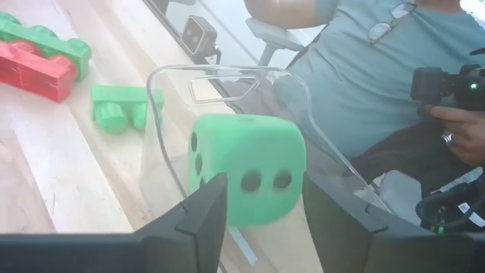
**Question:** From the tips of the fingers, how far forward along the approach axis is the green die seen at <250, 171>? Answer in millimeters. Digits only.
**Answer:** 30

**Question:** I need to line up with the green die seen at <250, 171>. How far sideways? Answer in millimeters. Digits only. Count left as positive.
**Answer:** 7

